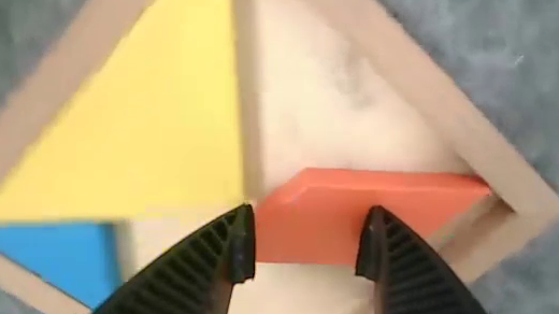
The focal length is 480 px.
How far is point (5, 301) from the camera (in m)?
0.14
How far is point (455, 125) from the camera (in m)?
0.11
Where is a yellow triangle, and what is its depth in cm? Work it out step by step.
Position in the image: (143, 143)
Opposite edges: (100, 71), (242, 191)
Size in the image = sqrt((242 - 100)^2 + (191 - 71)^2) = 186 px
True size ≈ 4.2 cm
Depth = focal length * true size / size in the image = 480 * 4.2 / 186 = 10.8 cm
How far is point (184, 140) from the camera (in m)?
0.11
